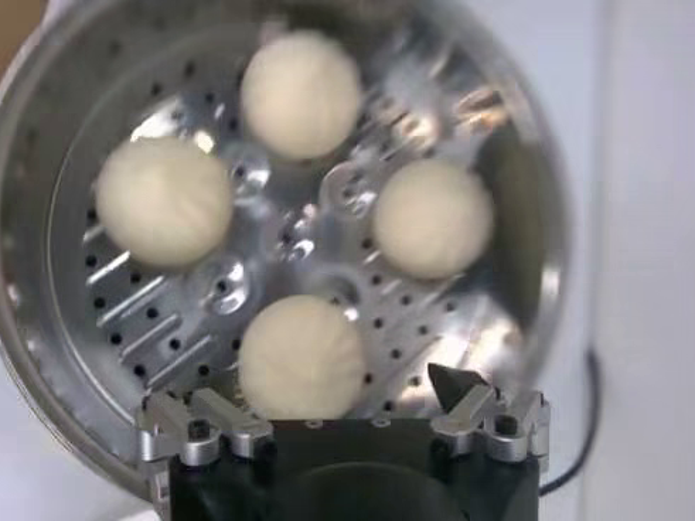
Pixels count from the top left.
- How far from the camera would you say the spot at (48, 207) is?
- 0.253 metres
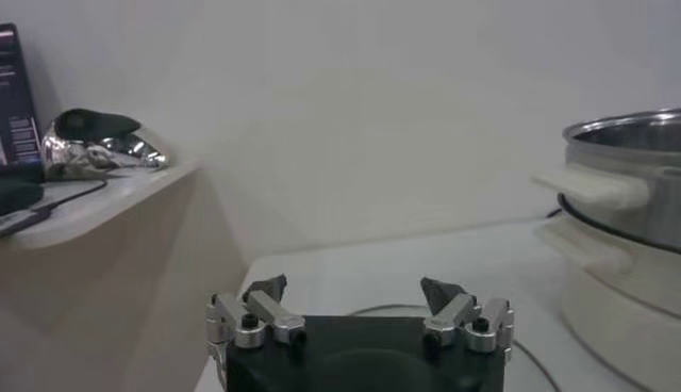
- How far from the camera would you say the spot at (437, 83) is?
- 0.612 metres
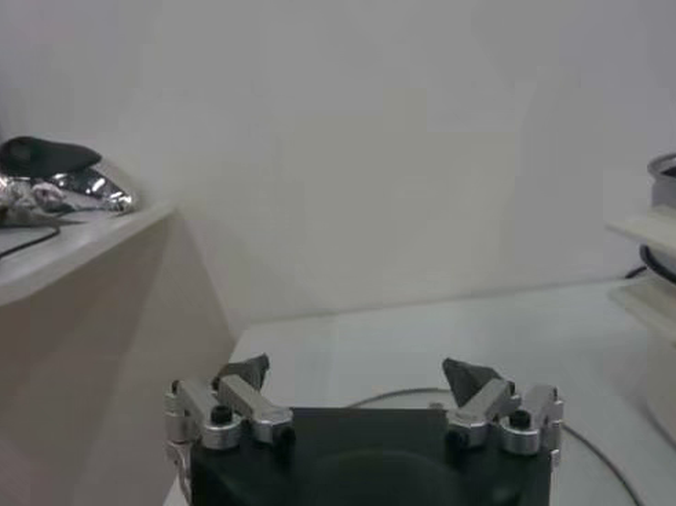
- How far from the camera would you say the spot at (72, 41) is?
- 0.597 metres
